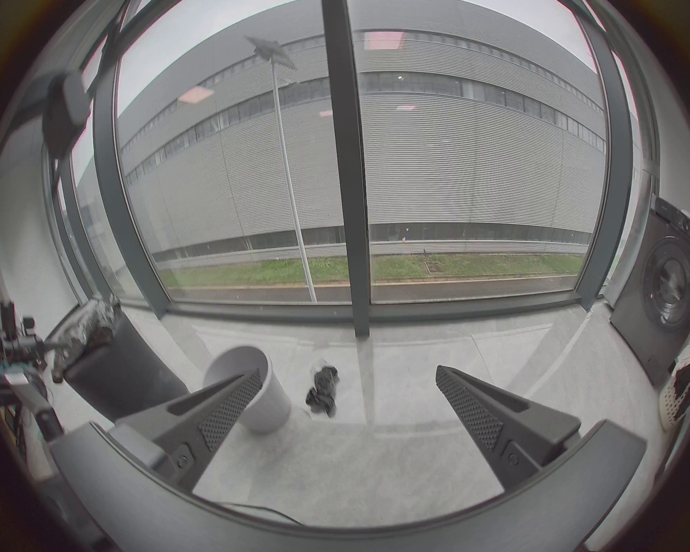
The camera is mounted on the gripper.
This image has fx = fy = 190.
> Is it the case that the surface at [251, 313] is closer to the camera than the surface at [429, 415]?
Nope
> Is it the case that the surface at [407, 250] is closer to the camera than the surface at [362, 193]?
Nope
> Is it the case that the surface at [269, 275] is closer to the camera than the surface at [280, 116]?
Nope
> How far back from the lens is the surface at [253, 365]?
55.5 cm
